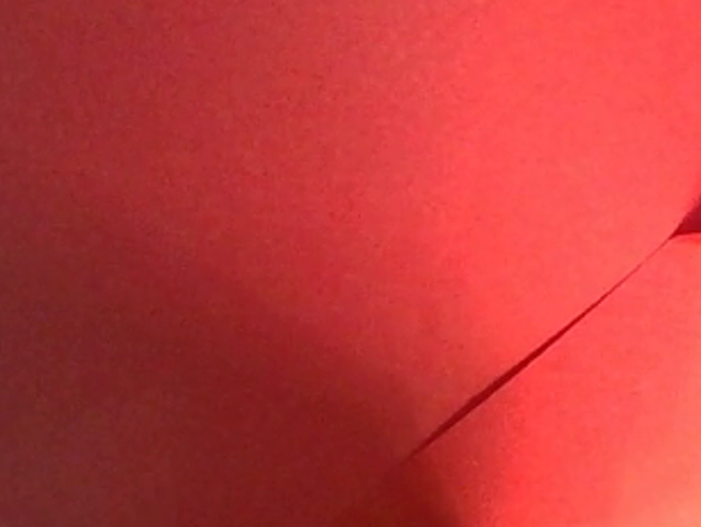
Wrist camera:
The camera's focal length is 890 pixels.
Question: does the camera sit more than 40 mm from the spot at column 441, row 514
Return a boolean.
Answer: True

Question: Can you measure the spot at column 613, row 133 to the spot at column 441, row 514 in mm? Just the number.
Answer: 41

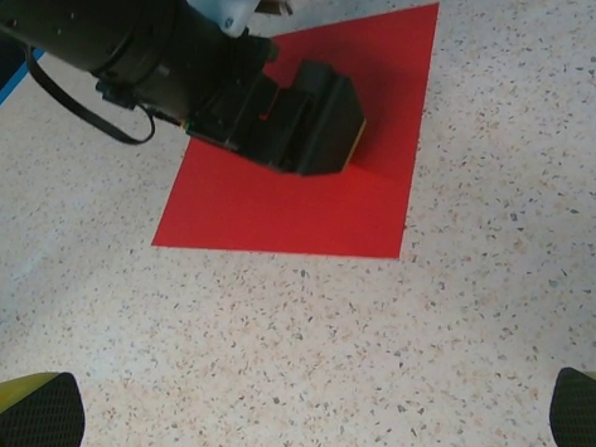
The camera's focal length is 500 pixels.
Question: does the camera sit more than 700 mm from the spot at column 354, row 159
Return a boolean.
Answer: False

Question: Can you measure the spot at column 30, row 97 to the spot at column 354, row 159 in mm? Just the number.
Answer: 463

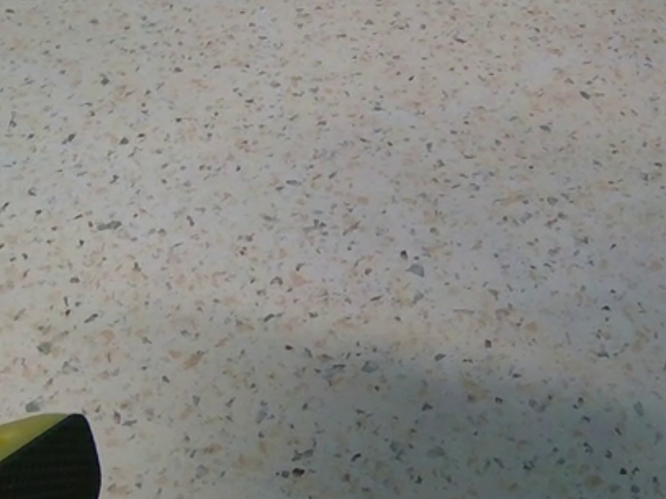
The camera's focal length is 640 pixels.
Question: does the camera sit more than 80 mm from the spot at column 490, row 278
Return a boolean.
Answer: True

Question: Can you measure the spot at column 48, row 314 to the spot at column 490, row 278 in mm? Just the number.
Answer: 134

